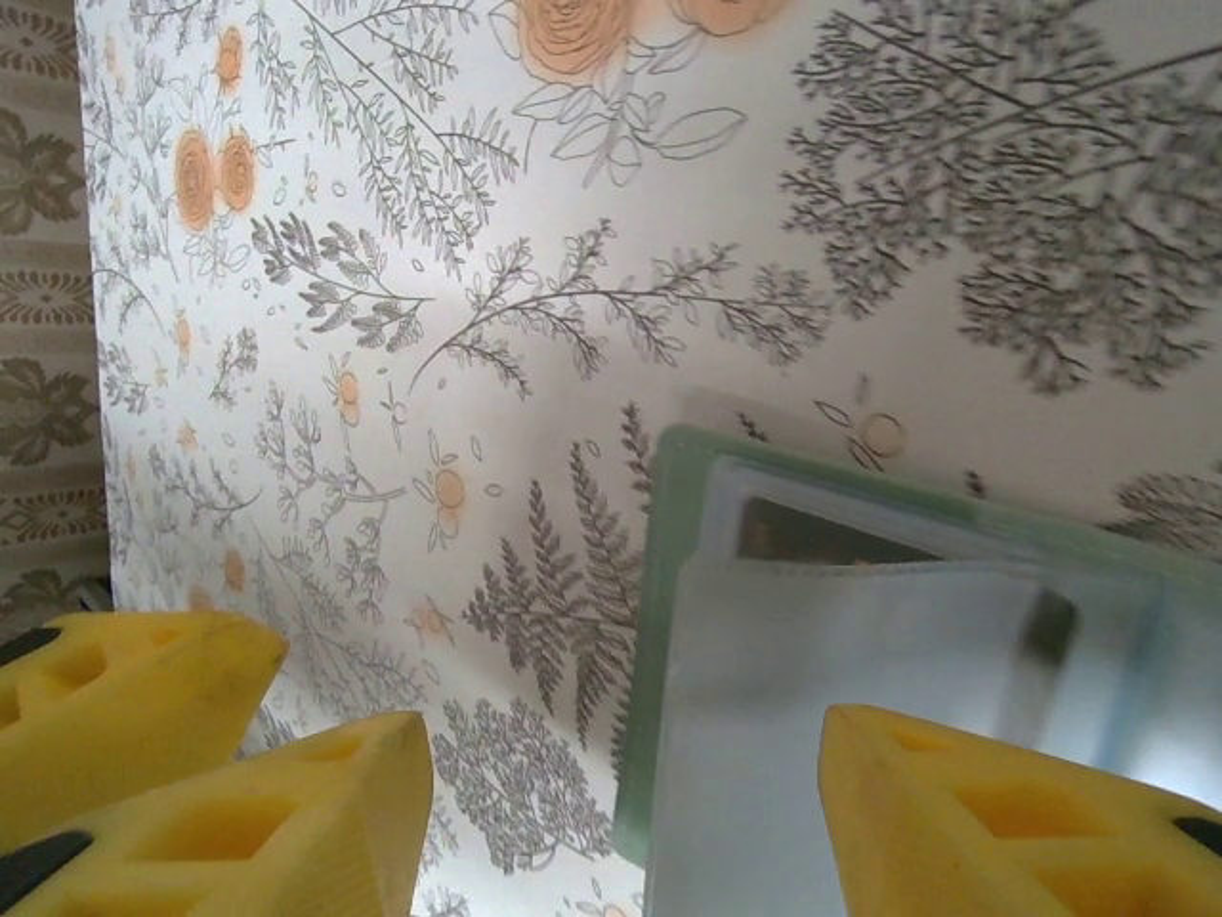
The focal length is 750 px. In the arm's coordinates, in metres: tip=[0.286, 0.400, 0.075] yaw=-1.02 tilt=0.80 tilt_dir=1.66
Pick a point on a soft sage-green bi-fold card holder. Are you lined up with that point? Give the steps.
Soft sage-green bi-fold card holder: pixel (808, 581)
Going straight down, the gripper lands at: (811, 638)
Gap right in the picture ≈ 0.000 m
Gap up in the picture ≈ 0.010 m
Picture right, in the arm's axes = (cos(yaw), sin(yaw)) = (cos(-1.02), sin(-1.02)) = (0.523, -0.852)
Picture up, in the arm's axes = (-sin(yaw), cos(yaw)) = (0.852, 0.523)
Move = gap right * picture right + gap up * picture up = 0.000 * (0.523, -0.852) + 0.010 * (0.852, 0.523) = (0.009, 0.005) m
Target = tip + move = (0.286, 0.400) + (0.009, 0.005) = (0.295, 0.405) m
Distance to move = sqrt(0.009^2 + 0.005^2) = 0.010 m
Lined up (within 0.02 m)? 0.010 < 0.02, so yes
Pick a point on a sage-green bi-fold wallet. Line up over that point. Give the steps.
Sage-green bi-fold wallet: pixel (1121, 629)
Going straight down, the gripper lands at: (811, 638)
Gap right in the picture ≈ 0.045 m
Gap up in the picture ≈ 0.010 m
Picture right, in the arm's axes = (cos(yaw), sin(yaw)) = (cos(-1.02), sin(-1.02)) = (0.523, -0.852)
Picture up, in the arm's axes = (-sin(yaw), cos(yaw)) = (0.852, 0.523)
Move = gap right * picture right + gap up * picture up = 0.045 * (0.523, -0.852) + 0.010 * (0.852, 0.523) = (0.032, -0.033) m
Target = tip + move = (0.286, 0.400) + (0.032, -0.033) = (0.318, 0.367) m
Distance to move = sqrt(0.032^2 + (-0.033)^2) = 0.046 m
Lined up to begin with (within 0.02 m)? 0.046 >= 0.02, so no
